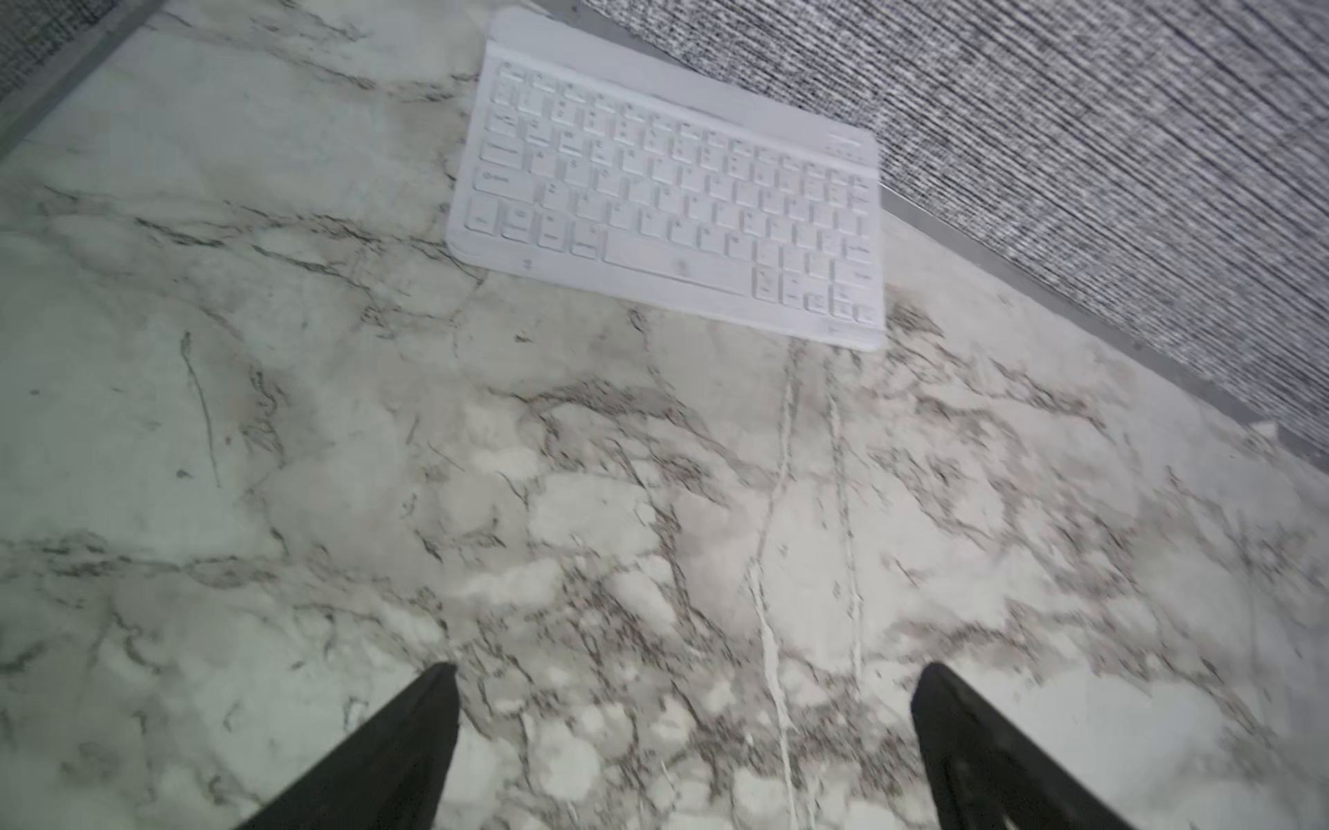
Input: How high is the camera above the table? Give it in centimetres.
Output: 21.8
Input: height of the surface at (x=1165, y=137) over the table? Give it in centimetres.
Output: 8.5
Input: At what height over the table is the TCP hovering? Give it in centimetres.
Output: 11.8
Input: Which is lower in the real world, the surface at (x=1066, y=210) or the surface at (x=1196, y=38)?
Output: surface at (x=1066, y=210)
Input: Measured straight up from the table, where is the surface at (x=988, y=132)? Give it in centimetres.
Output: 4.0
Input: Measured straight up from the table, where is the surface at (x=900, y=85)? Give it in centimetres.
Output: 3.5
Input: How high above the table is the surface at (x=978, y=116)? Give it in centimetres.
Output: 4.4
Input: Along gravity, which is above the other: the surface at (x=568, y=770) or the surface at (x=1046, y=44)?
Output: surface at (x=1046, y=44)
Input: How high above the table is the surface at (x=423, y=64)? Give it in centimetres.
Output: 0.0
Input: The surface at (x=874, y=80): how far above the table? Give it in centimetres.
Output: 2.9
